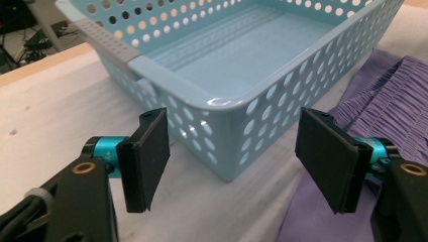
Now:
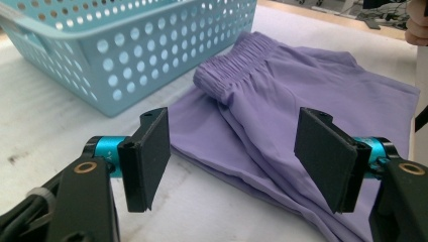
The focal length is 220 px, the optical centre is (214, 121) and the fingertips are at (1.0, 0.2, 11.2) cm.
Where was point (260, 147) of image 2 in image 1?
out of view
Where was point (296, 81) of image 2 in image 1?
out of view
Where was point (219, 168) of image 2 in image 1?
out of view
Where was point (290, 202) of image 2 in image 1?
out of view
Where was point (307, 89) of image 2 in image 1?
out of view
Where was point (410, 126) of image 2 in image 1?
out of view
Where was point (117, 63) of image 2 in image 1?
[258, 122]
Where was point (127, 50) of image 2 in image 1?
[273, 103]
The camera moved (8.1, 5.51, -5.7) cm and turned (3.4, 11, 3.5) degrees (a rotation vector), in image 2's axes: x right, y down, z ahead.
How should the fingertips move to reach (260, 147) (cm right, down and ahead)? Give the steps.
Same point in image 1: out of view, so can't triangulate
Estimated depth: about 15.7 cm
Right of the camera = (x - centre x) * depth / focal length = (260 - 214) * 15.7 / 220 = 3.3 cm
Down from the camera = (y - centre y) * depth / focal length = (147 - 121) * 15.7 / 220 = 1.9 cm
Offset = (right, down, depth) - fingertips = (3.3, 1.9, 15.7) - (1.0, 0.2, 11.2) = (2.3, 1.7, 4.5) cm
Would the fingertips close on that exact spot? no
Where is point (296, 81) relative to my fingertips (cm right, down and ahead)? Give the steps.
Same point in image 1: out of view, so can't triangulate
Estimated depth: about 23.7 cm
Right of the camera = (x - centre x) * depth / focal length = (296 - 214) * 23.7 / 220 = 8.8 cm
Down from the camera = (y - centre y) * depth / focal length = (81 - 121) * 23.7 / 220 = -4.3 cm
Offset = (right, down, depth) - fingertips = (8.8, -4.3, 23.7) - (1.0, 0.2, 11.2) = (7.8, -4.5, 12.5) cm
Would the fingertips close on that exact spot? no
